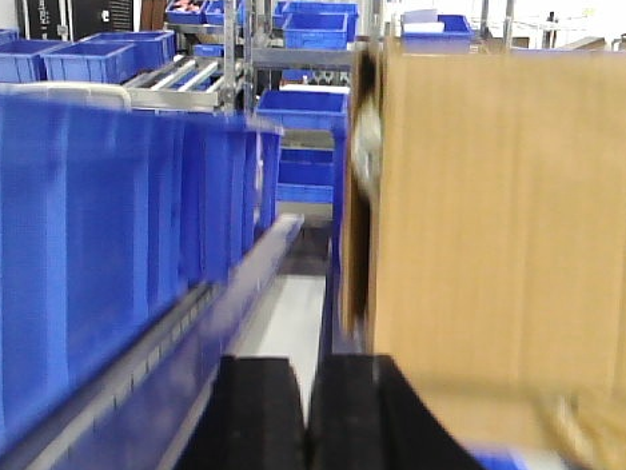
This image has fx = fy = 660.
**Of the surface at (106,317) and the surface at (550,379), which has the smaller depth? Tell me briefly.**
Should be the surface at (550,379).

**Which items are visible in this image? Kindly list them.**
Blue bins, brown cardboard, metal racks, dark gripper fingers

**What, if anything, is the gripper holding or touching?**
It does not appear to be holding anything.

**The cardboard box at (530,219) — depth? Tell me briefly.**
29 cm from the camera.

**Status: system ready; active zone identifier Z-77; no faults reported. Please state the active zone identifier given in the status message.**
Z-77

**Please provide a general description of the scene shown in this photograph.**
The view shows an industrial or warehouse-like setting, with large blue plastic containers on the left and a tall brown cardboard surface on the right. A narrow gap runs between them towards metal racks holding more blue bins in the background. Two dark gripper fingers are visible at the bottom of the frame.

